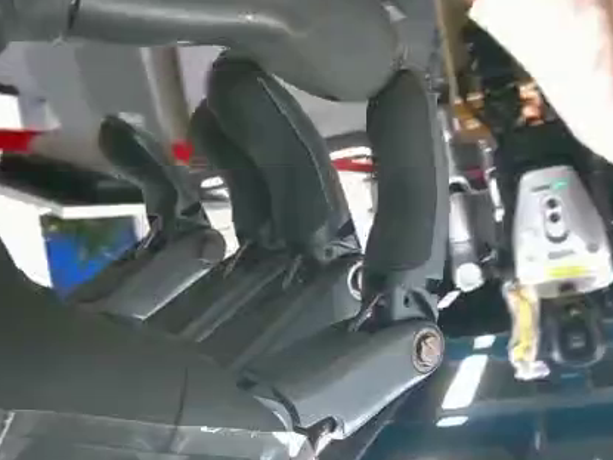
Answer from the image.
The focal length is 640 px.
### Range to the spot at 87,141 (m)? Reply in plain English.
The spot at 87,141 lies at roughly 1.191 m from the camera.

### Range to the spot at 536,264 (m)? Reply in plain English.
The spot at 536,264 lies at roughly 1.792 m from the camera.

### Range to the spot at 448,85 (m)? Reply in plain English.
The spot at 448,85 lies at roughly 2.039 m from the camera.

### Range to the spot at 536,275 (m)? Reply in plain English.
The spot at 536,275 lies at roughly 1.796 m from the camera.

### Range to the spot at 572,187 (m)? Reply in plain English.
The spot at 572,187 lies at roughly 1.740 m from the camera.

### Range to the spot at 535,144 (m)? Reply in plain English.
The spot at 535,144 lies at roughly 1.787 m from the camera.

